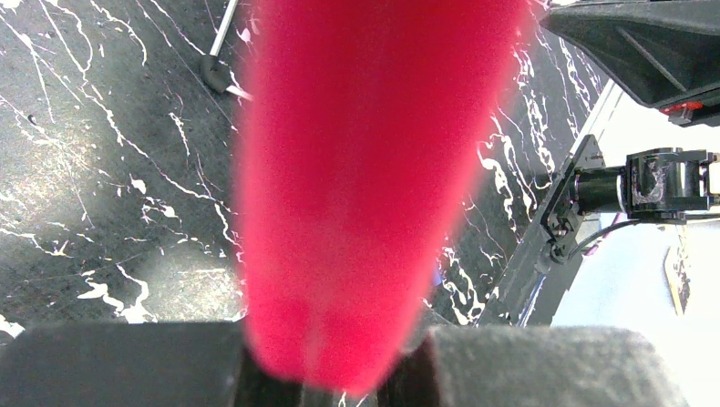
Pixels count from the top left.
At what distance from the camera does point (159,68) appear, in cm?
~23.3 centimeters
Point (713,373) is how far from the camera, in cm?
~96.0 centimeters
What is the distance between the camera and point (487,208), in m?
~0.430 meters
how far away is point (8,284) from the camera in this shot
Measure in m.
~0.186 meters
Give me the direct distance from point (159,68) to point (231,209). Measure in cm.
~9.5 centimeters
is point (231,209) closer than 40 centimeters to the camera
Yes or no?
yes
